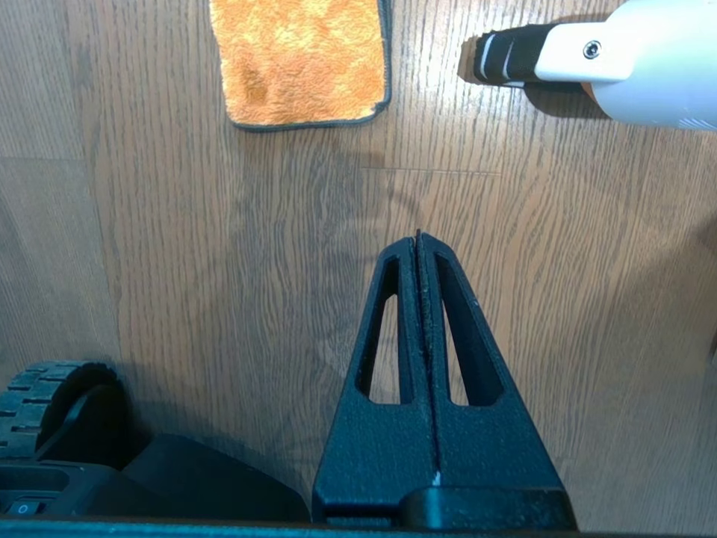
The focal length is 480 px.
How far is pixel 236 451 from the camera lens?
1.812 feet

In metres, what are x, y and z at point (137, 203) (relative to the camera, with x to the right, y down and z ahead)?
(-0.210, -0.062, 0.455)

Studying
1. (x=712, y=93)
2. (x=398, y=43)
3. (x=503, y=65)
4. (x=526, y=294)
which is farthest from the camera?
(x=526, y=294)

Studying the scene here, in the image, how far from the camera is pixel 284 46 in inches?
15.45

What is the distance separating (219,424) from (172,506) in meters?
0.127

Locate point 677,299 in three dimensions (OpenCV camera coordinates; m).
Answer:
(0.319, 0.030, 0.463)

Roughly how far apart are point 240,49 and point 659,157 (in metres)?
0.375

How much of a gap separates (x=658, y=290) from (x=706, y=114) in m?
0.270

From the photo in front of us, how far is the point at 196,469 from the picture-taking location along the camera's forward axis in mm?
507

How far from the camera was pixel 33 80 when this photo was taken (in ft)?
1.380

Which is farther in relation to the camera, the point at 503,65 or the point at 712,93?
the point at 503,65

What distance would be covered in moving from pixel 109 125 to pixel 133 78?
0.049 metres

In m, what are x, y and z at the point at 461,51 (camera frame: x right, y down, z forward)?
(0.084, -0.180, 0.389)

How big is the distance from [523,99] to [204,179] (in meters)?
0.292

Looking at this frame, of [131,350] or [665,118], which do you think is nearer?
[665,118]

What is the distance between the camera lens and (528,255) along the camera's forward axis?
44.8cm

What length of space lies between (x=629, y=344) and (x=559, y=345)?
0.247 ft

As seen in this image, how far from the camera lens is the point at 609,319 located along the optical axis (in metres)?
0.471

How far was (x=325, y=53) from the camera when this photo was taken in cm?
39.2

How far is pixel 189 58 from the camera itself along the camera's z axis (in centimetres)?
40.5

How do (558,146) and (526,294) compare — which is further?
(526,294)

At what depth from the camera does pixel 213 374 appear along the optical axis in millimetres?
516

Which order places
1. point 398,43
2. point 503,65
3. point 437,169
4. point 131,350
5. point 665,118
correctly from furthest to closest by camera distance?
1. point 131,350
2. point 437,169
3. point 398,43
4. point 503,65
5. point 665,118
